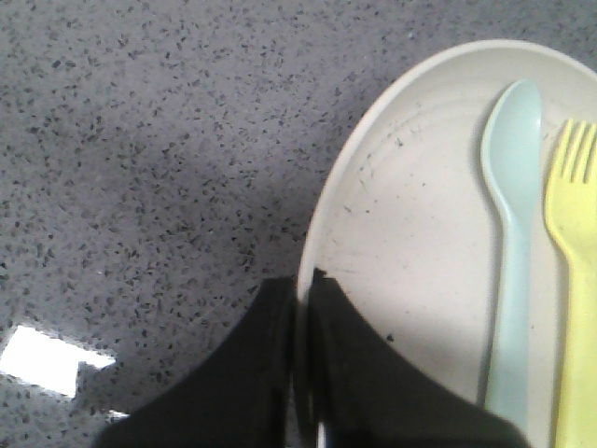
> camera to pixel <333, 369> distance pls
I need it in mm. Leave out the unit.
77
> How far is pixel <554, 306> away from pixel <333, 369> in mm? Leave out the unit.
157
> Depth to pixel <252, 407>, please. I need it in mm. Leave out the unit.
63
